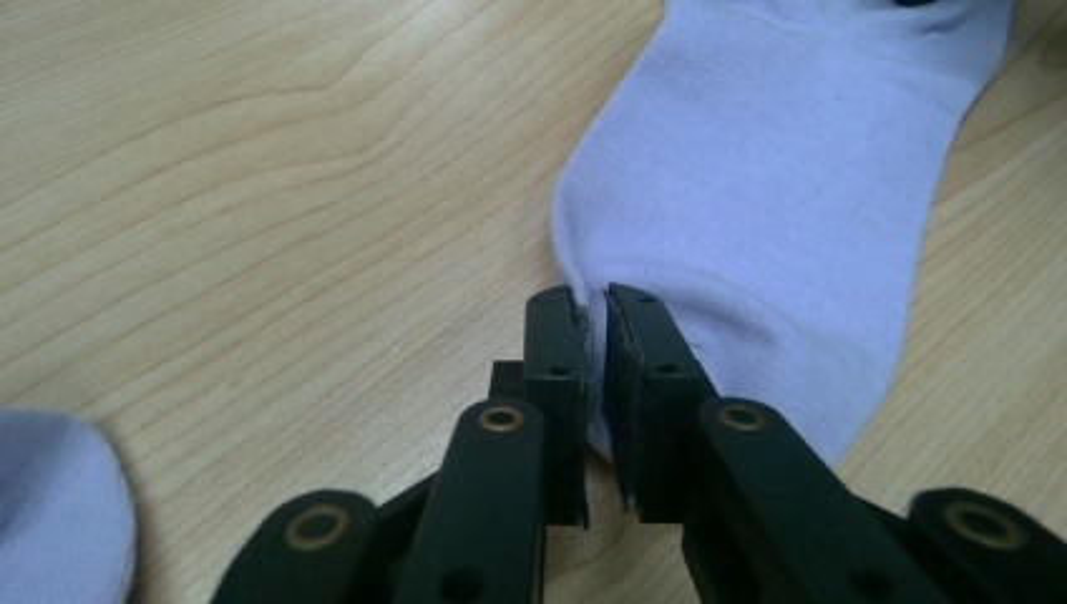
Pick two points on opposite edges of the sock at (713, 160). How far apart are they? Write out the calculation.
Physical span ~ 7.8 cm
Edge pixels: (594, 120), (922, 232)
Span in pixels = sqrt((922 - 594)**2 + (232 - 120)**2) = 347 px
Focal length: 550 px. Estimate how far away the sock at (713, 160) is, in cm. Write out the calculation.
Distance = focal length * physical span / span in pixels = 550 * 7.8 / 347 = 12.4 cm
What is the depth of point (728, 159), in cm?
12.4
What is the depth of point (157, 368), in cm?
10.9
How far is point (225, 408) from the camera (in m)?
0.106
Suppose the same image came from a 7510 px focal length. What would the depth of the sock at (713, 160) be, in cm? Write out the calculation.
Distance = focal length * physical span / span in pixels = 7510 * 7.8 / 347 = 168.8 cm
